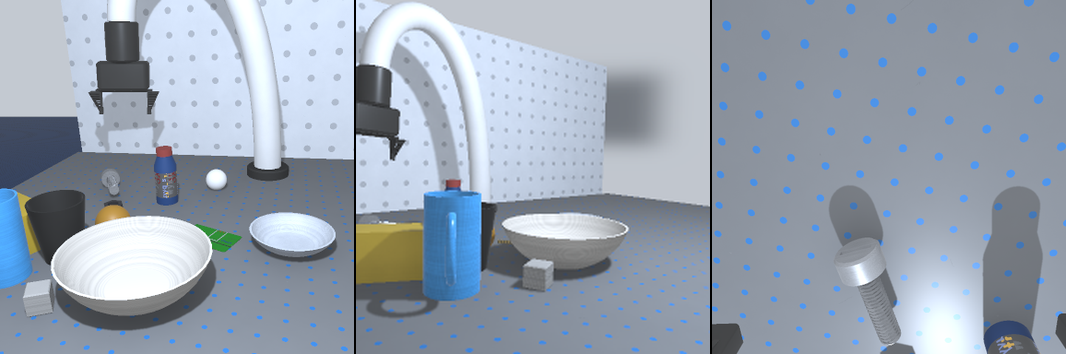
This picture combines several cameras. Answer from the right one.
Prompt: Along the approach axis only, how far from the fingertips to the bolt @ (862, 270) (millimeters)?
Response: around 109 millimeters

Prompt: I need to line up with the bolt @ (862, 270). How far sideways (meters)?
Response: 0.023 meters to the left

